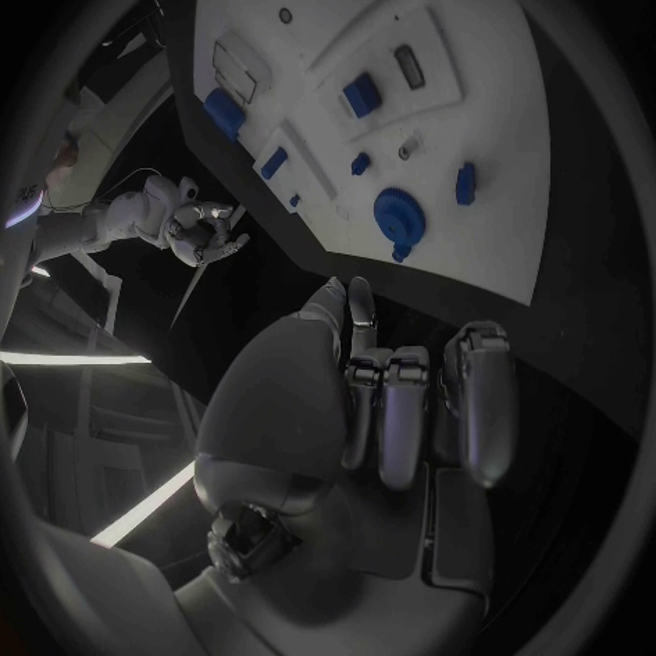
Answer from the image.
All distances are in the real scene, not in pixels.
Distance (point <298, 191>, point <321, 127>) = 114 mm
closest between point <161, 282> and point <298, 191> = Point <298, 191>
point <321, 127> distance from viewpoint = 154 mm
